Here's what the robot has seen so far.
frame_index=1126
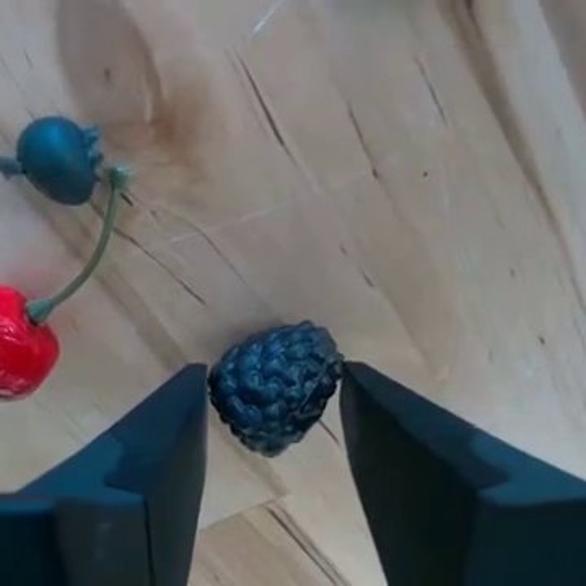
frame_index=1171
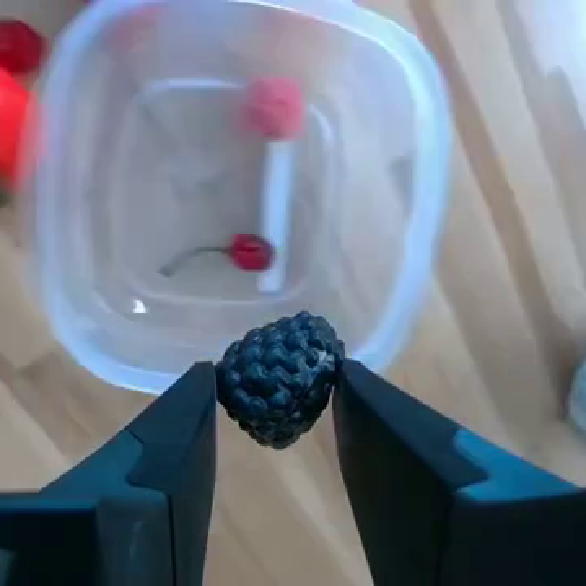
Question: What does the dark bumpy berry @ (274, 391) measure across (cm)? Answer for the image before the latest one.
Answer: 2.7cm

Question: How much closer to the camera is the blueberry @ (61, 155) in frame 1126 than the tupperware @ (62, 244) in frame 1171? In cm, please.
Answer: 15.7cm

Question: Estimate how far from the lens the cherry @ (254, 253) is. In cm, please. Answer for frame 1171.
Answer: 26.2cm

